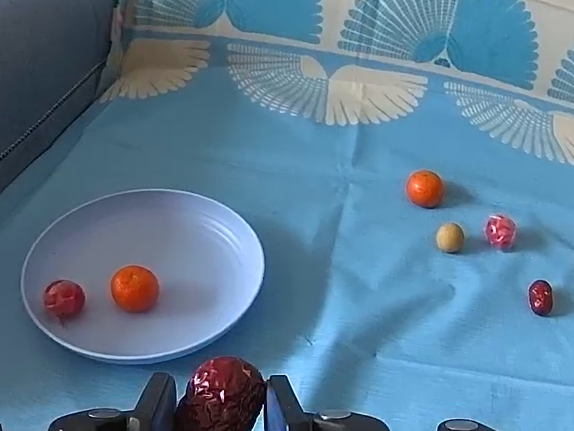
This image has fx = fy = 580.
Question: How far should the jaws open to grab the orange fruit @ (133, 284), in millimetres? Roughly is fine. Number only.
Answer: 39

